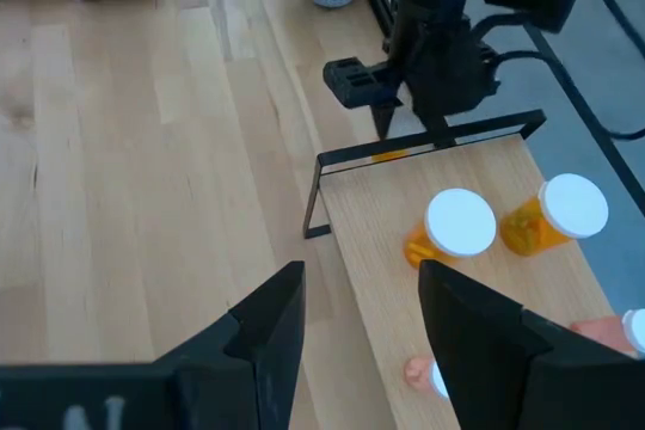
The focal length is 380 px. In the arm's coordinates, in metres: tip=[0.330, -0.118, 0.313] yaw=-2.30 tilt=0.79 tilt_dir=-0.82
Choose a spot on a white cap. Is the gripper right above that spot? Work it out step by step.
White cap: at (459, 219)
Going straight down, the gripper lands at: (314, 357)
Gap right in the image ~ 0.082 m
Gap up in the image ~ 0.070 m
Image right, in the arm's axes = (cos(yaw), sin(yaw)) = (cos(-2.30), sin(-2.30)) = (-0.666, -0.746)
Image up, in the arm's axes = (-sin(yaw), cos(yaw)) = (0.746, -0.666)
Move = gap right * image right + gap up * image up = 0.082 * (-0.666, -0.746) + 0.070 * (0.746, -0.666) = (-0.002, -0.108) m
New position = tip + move = (0.330, -0.118) + (-0.002, -0.108) = (0.328, -0.226) m
Distance to move = sqrt((-0.002)**2 + (-0.108)**2) = 0.108 m
Lined up (within 0.02 m)? 0.108 >= 0.02, so no
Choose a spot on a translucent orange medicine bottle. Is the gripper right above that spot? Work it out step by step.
Translucent orange medicine bottle: at (563, 215)
Going straight down, the gripper lands at: (314, 357)
Gap right in the image ~ 0.158 m
Gap up in the image ~ 0.078 m
Image right, in the arm's axes = (cos(yaw), sin(yaw)) = (cos(-2.30), sin(-2.30)) = (-0.666, -0.746)
Image up, in the arm's axes = (-sin(yaw), cos(yaw)) = (0.746, -0.666)
Move = gap right * image right + gap up * image up = 0.158 * (-0.666, -0.746) + 0.078 * (0.746, -0.666) = (-0.047, -0.170) m
New position = tip + move = (0.330, -0.118) + (-0.047, -0.170) = (0.283, -0.288) m
Distance to move = sqrt((-0.047)**2 + (-0.170)**2) = 0.176 m
Lined up (within 0.02 m)? 0.176 >= 0.02, so no
